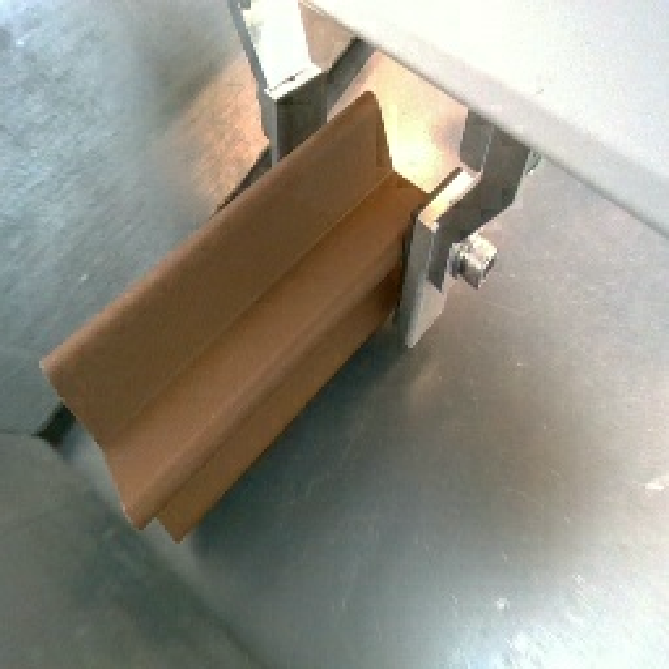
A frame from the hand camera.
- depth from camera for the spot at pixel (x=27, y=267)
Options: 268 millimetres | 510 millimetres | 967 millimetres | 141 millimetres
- 141 millimetres
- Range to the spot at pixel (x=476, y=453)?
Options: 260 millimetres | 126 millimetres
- 126 millimetres
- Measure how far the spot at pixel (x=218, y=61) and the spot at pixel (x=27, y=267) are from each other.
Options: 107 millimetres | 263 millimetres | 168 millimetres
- 107 millimetres
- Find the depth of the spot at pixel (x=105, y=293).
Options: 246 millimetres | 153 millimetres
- 153 millimetres
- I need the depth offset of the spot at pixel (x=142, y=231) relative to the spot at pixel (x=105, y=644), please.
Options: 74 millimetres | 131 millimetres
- 74 millimetres
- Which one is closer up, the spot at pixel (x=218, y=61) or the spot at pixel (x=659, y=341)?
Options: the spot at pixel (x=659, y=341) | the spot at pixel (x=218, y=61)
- the spot at pixel (x=659, y=341)
